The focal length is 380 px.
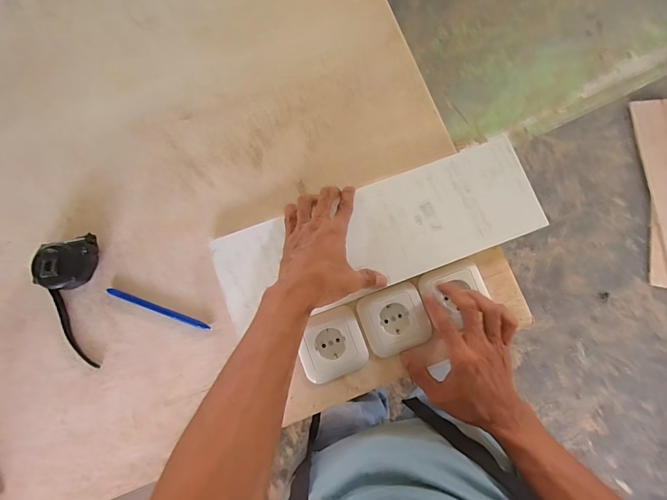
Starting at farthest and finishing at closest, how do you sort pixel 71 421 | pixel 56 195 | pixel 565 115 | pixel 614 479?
pixel 565 115, pixel 614 479, pixel 56 195, pixel 71 421

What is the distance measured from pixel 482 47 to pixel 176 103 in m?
1.33

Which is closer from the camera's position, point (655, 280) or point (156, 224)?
point (156, 224)

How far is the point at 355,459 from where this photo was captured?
16.20 inches

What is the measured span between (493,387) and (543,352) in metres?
0.97

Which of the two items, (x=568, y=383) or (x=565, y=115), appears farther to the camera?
(x=565, y=115)

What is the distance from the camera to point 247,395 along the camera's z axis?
0.30 m

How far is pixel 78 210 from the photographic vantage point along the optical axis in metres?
0.51

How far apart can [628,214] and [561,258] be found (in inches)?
11.55

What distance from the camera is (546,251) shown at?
1.27 meters

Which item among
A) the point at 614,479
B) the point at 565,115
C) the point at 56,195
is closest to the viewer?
the point at 56,195

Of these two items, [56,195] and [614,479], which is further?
[614,479]

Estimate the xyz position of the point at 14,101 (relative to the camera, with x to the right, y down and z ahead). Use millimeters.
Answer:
(-422, -197, 531)

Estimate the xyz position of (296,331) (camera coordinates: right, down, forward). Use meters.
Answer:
(-0.034, 0.078, 0.369)

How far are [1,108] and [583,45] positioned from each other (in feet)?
5.69

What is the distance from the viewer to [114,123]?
1.715ft

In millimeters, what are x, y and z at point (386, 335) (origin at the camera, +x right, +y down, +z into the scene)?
(67, 107, 474)

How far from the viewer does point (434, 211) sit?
487 millimetres

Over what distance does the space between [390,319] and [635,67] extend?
157.8 centimetres

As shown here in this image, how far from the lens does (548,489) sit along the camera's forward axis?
36.3 centimetres

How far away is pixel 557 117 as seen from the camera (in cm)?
135.5

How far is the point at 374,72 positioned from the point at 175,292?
39.8 cm

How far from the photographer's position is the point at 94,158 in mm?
517
